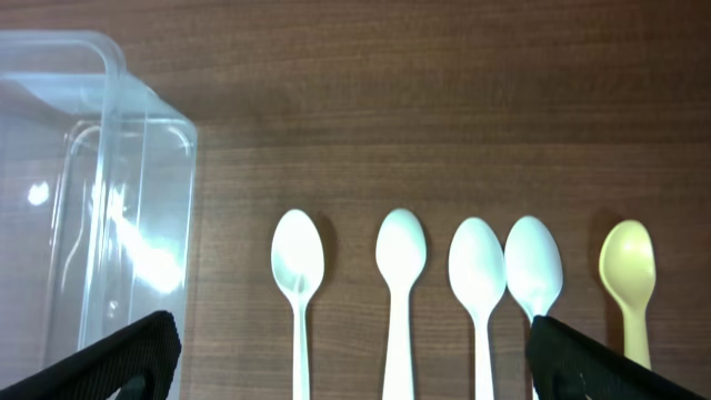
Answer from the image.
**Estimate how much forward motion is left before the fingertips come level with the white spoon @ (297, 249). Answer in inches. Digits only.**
5.5

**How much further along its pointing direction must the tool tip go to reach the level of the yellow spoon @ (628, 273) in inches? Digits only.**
4.6

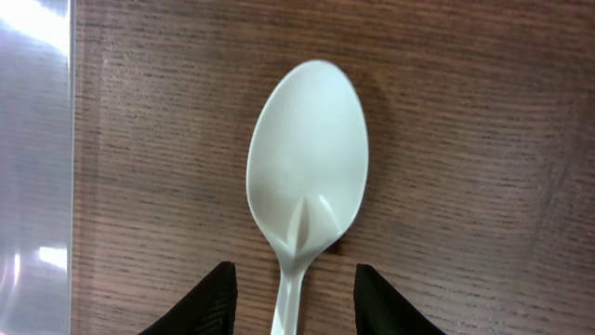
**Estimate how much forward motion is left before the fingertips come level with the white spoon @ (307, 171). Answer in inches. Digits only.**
0.5

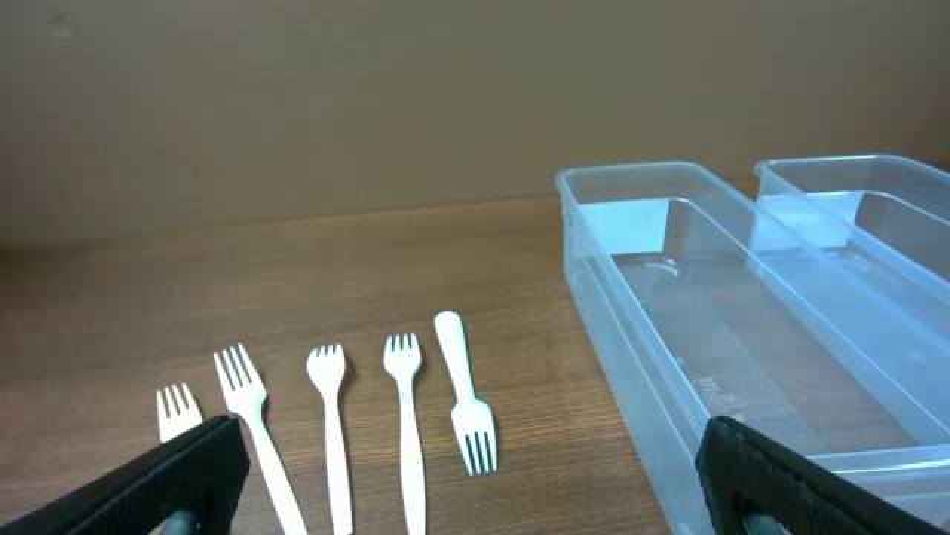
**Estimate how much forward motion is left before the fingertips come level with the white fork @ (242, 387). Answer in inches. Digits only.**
8.3

